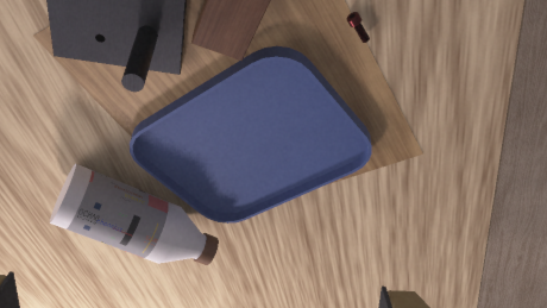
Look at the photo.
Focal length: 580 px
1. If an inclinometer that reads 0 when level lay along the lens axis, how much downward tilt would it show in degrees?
44
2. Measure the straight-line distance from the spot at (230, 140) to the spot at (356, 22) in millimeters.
155
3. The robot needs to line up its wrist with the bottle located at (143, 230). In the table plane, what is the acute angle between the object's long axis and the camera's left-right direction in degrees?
33
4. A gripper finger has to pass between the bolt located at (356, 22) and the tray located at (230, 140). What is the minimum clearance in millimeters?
41
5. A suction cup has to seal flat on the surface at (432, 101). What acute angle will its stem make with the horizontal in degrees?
90
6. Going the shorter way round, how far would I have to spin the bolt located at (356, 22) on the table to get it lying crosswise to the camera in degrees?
59
